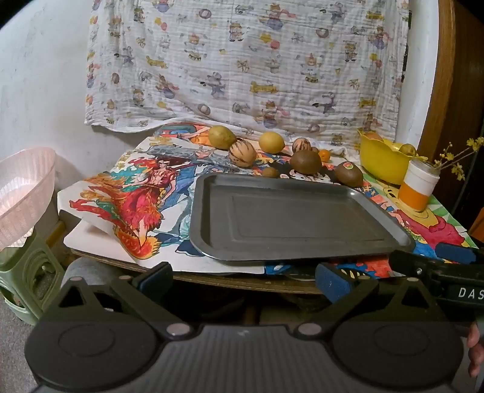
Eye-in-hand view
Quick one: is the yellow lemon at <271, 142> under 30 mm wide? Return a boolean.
false
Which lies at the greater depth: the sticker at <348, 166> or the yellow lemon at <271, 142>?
The yellow lemon, it's more distant.
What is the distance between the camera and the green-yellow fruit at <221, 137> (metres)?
That's 0.485 m.
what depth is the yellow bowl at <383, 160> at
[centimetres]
About 46.8 cm.
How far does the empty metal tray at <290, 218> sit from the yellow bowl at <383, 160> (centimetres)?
About 35.0 cm apart.
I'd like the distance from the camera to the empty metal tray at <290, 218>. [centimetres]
30.1 cm, roughly.
